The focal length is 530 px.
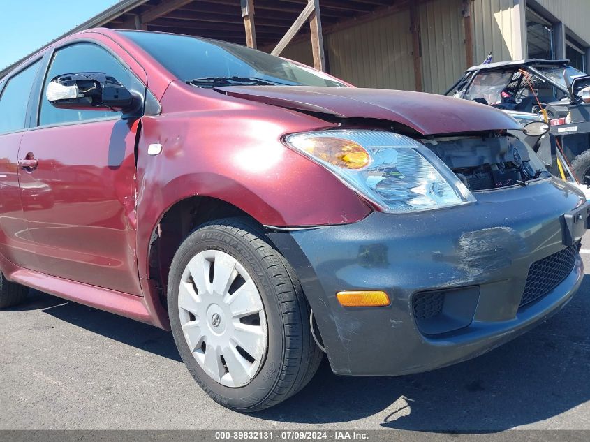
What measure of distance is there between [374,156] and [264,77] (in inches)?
45.4

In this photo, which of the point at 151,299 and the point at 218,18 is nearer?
the point at 151,299

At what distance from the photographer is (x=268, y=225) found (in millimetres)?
1839

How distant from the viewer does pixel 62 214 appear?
2738 mm

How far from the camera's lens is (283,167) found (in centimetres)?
182

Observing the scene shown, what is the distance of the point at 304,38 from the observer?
15359 millimetres

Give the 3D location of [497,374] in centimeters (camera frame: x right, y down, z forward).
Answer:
(86, 65, 226)

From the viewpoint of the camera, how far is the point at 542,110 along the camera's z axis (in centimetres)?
617

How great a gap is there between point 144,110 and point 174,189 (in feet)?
1.54

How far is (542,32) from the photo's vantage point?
606 inches

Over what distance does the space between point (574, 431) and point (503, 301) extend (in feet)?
1.62

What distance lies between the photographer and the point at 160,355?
2.78m

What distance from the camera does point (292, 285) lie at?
1825 mm

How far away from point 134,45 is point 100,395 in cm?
164

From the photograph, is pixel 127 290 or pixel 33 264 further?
pixel 33 264

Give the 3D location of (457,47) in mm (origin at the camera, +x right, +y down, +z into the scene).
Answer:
(3581, -3812, 11727)

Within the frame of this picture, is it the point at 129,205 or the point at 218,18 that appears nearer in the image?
the point at 129,205

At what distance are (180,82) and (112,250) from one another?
836mm

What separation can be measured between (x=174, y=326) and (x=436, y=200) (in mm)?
1189

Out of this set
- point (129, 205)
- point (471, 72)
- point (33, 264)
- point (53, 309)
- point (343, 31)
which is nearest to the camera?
point (129, 205)

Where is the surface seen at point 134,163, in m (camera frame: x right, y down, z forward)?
(-0.69, -0.25, 2.30)

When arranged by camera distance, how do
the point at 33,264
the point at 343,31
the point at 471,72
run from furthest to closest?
the point at 343,31, the point at 471,72, the point at 33,264

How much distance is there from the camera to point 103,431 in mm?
2053
